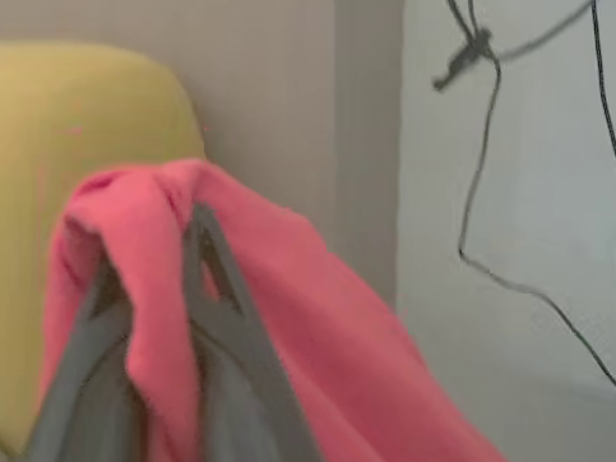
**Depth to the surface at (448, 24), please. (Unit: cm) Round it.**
85 cm

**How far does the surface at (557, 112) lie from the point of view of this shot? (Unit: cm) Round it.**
87 cm

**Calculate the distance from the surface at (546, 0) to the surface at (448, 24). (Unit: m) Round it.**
0.12 m

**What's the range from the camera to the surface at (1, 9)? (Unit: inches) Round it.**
35 in

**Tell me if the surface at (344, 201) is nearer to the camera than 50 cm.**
no

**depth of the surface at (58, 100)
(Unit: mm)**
596 mm

